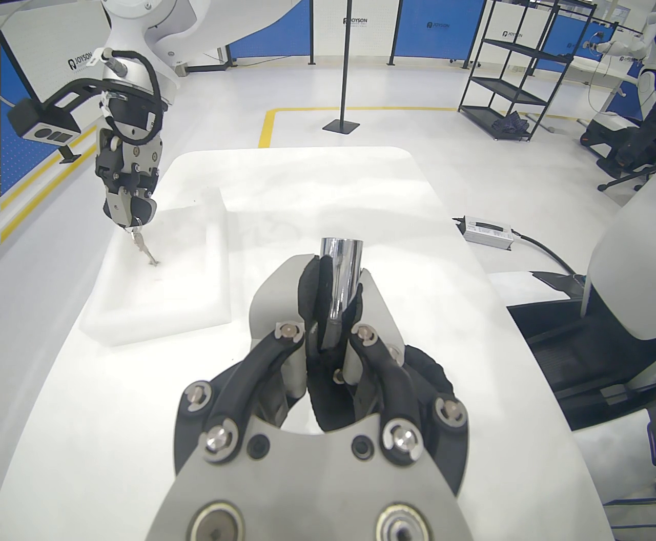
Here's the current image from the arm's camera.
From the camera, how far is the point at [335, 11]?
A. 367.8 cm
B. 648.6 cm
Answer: A.
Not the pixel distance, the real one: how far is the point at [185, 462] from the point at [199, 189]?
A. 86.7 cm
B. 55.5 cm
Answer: B.
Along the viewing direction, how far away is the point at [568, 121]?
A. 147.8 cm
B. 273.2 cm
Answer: B.
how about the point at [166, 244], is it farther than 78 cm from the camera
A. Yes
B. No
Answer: B.
